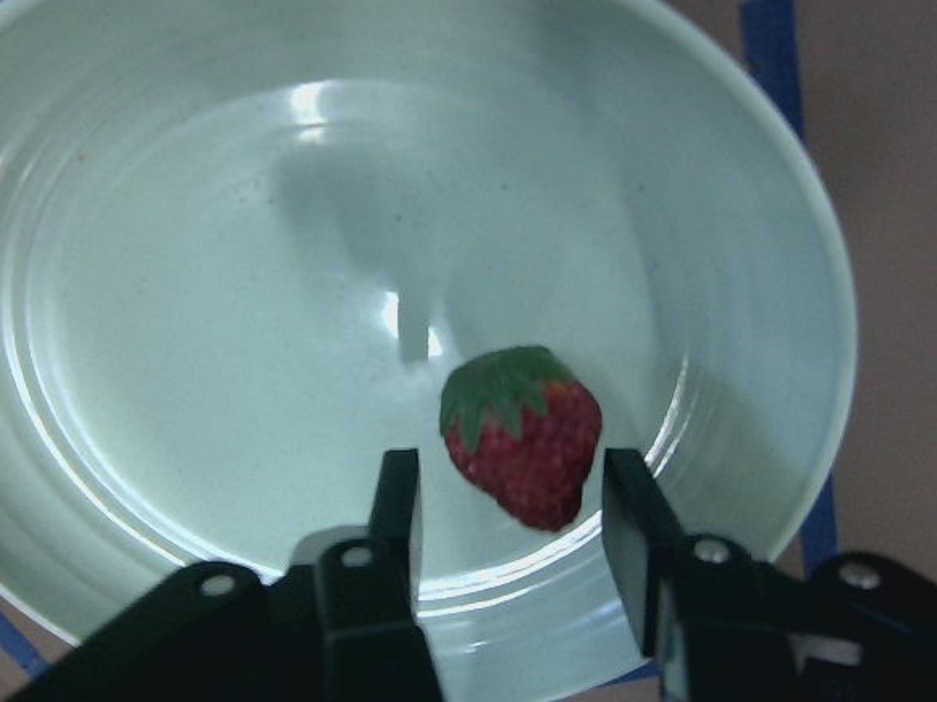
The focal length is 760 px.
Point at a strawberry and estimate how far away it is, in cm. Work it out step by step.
Position in the image: (521, 426)
Endpoints: (458, 366), (581, 488)
Apparent size = sqrt((581 - 458)^2 + (488 - 366)^2) = 173 px
Physical size ≈ 3.7 cm
Distance = focal length * physical size / apparent size = 760 * 3.7 / 173 = 16.3 cm
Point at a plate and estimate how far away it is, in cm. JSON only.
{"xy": [262, 176], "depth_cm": 14.7}
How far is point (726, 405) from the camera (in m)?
0.17
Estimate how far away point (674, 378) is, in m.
0.17
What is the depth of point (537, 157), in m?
0.14
